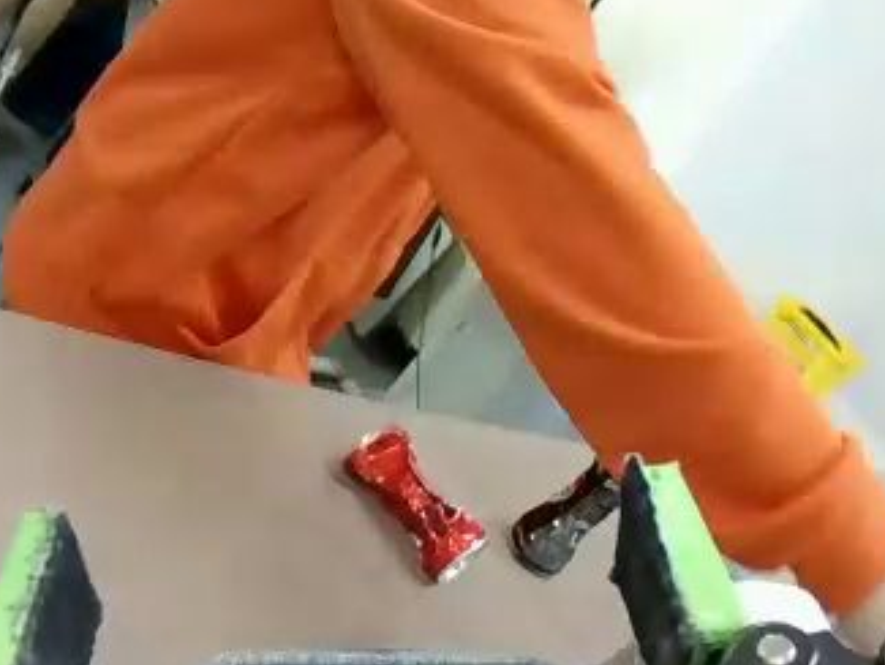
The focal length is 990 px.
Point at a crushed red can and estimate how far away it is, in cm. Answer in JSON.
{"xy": [445, 532], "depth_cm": 68.3}
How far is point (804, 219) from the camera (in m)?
2.667
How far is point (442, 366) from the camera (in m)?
2.630
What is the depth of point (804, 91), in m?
2.317
